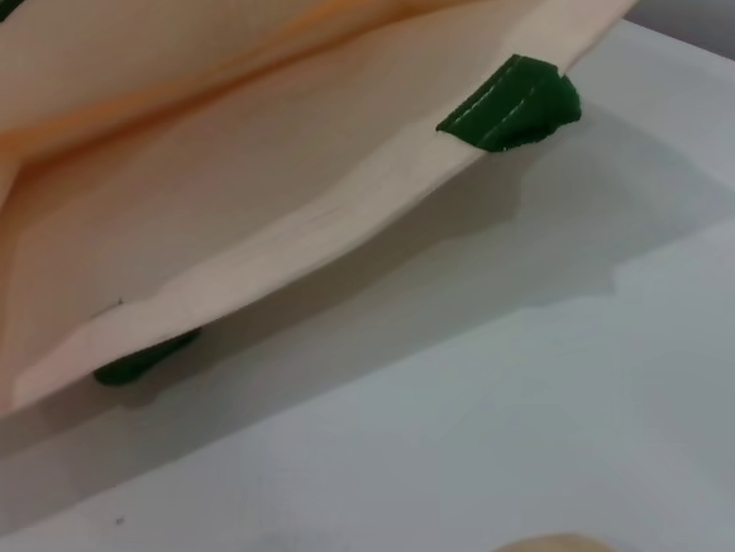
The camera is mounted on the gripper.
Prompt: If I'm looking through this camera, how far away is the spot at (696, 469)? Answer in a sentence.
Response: The spot at (696, 469) appears at a camera distance of 8.9in.

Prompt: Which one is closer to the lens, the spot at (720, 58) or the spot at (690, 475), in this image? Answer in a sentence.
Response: Checking the spot at (720, 58) against the spot at (690, 475), the one with less depth is the spot at (690, 475).

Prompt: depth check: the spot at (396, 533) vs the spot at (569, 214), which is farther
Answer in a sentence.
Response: Of the spot at (396, 533) and the spot at (569, 214), the one farther from the camera is the spot at (569, 214).

